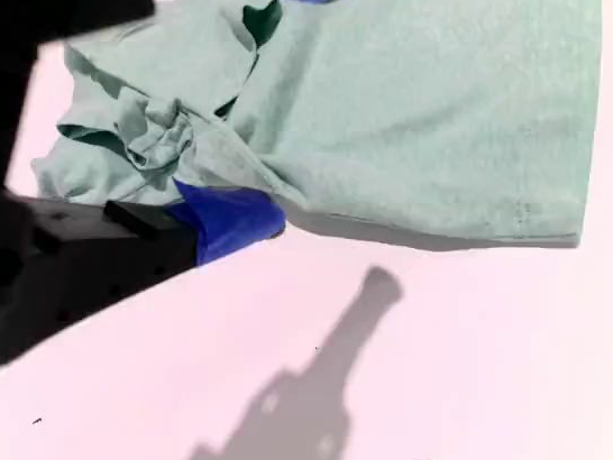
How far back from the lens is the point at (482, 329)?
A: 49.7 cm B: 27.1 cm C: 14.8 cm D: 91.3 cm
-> C: 14.8 cm
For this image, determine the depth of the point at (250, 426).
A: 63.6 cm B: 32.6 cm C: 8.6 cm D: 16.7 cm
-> D: 16.7 cm
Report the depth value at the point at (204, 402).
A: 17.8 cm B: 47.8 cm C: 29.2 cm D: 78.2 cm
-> A: 17.8 cm
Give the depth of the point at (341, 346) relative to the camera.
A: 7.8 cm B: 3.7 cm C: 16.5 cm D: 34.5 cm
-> C: 16.5 cm
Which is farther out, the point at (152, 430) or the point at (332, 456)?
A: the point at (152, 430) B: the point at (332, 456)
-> A: the point at (152, 430)
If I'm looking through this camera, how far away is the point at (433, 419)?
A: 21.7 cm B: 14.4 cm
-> B: 14.4 cm
